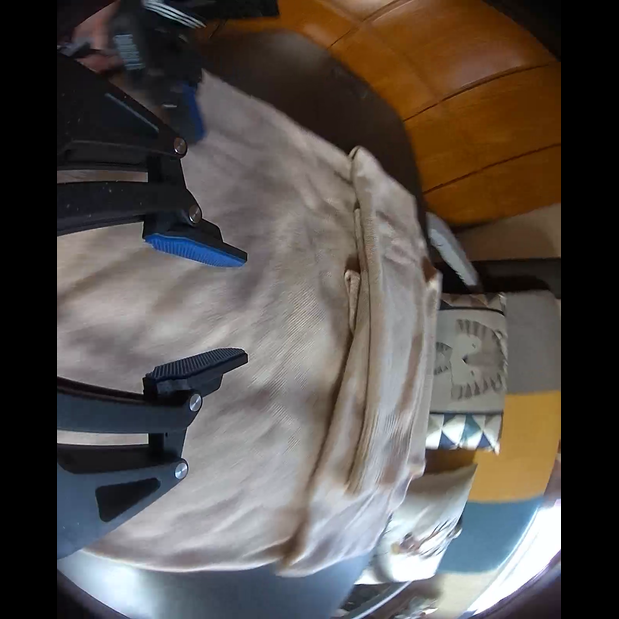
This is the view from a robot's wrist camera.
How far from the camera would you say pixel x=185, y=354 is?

approx. 12.5 centimetres

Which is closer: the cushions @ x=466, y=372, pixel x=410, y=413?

pixel x=410, y=413

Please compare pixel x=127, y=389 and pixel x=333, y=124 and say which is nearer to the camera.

pixel x=127, y=389

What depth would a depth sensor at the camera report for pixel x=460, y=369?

approx. 58.3 centimetres

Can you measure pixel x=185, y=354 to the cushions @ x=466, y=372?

approx. 74.1 centimetres

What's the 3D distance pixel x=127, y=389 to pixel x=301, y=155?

approx. 24.4 centimetres

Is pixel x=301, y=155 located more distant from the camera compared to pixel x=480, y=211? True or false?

false

